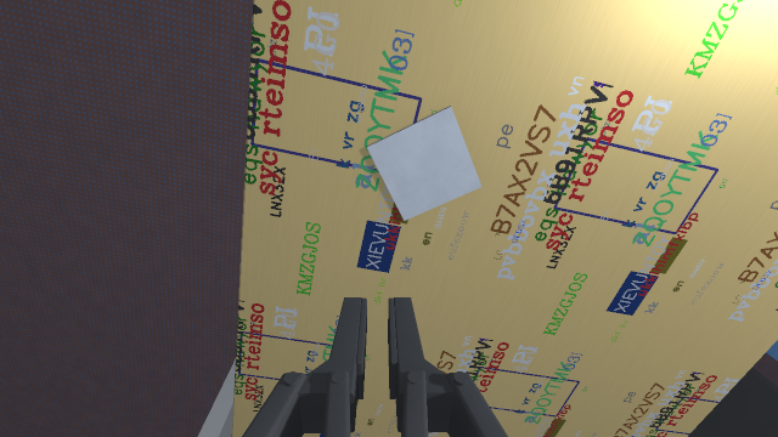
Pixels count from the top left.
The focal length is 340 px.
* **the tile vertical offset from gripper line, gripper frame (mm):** up 13
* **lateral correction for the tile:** right
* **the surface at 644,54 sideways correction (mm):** right 245
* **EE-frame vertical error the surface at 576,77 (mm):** up 95
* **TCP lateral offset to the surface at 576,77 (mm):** right 187
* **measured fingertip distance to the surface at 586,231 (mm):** 329
